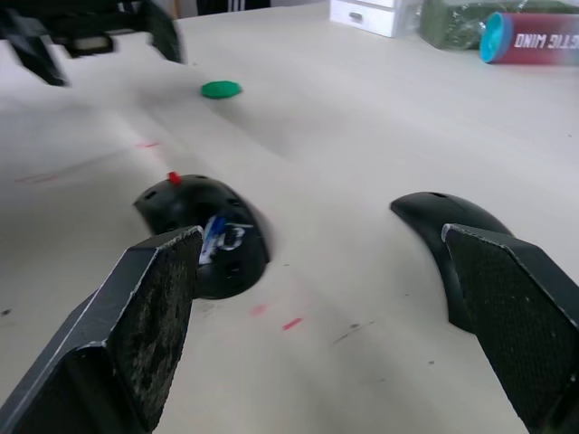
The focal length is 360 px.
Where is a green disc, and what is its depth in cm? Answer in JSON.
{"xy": [220, 89], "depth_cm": 43.6}
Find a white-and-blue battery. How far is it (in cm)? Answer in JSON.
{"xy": [212, 236], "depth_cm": 20.0}
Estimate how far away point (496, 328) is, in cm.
7.7
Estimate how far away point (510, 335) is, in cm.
7.2
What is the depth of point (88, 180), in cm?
28.7
